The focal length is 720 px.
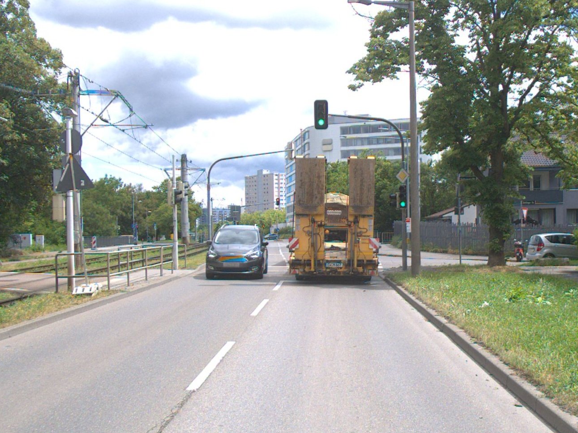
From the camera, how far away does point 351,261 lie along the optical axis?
790 inches

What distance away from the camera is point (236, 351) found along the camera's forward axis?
30.4 ft

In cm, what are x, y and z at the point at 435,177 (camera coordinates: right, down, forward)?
(1485, -378, 7242)

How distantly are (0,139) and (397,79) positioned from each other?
30076 mm

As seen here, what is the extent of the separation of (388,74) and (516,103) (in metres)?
5.08

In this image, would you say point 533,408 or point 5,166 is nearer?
point 533,408

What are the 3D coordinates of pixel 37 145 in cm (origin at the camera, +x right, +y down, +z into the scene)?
(-1630, -441, 4841)

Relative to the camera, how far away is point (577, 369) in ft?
21.6

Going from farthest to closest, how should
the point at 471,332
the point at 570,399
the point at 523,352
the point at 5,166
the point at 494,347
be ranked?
1. the point at 5,166
2. the point at 471,332
3. the point at 494,347
4. the point at 523,352
5. the point at 570,399

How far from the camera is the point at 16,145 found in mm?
43858

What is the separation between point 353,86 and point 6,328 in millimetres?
14141

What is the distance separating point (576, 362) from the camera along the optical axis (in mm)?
6881

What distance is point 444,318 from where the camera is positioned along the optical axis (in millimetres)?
11721

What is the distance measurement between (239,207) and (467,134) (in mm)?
50009

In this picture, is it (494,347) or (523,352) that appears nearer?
(523,352)

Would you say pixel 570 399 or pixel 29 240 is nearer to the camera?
pixel 570 399

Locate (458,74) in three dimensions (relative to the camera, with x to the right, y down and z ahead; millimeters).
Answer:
(5439, -4360, 22927)

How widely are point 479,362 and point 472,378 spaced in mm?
1049

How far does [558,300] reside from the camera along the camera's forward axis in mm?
11952

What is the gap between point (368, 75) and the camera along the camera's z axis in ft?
72.6

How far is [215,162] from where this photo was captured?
1698 inches

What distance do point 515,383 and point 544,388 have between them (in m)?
0.54

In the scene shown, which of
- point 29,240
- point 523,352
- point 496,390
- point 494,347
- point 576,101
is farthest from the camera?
point 29,240
